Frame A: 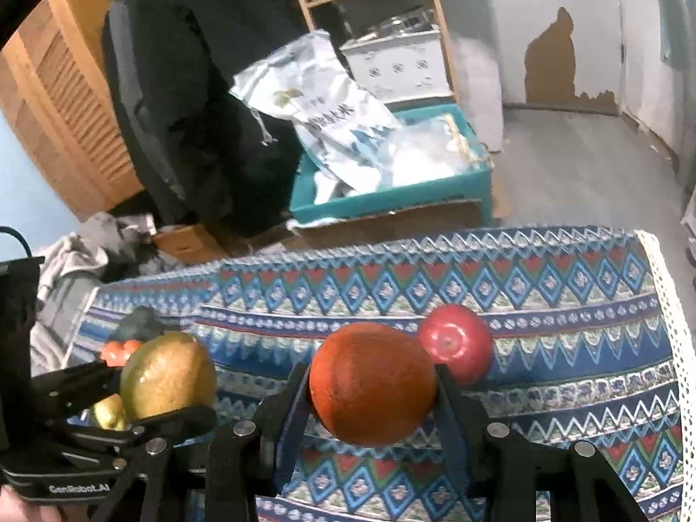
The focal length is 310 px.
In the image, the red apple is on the right.
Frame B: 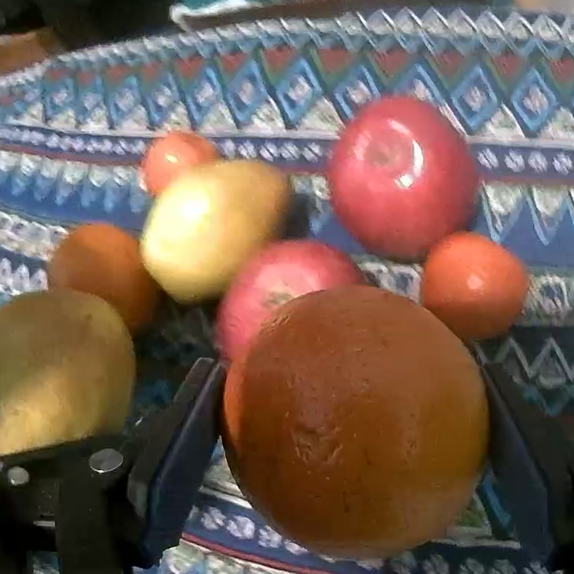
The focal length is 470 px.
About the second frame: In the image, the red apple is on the right.
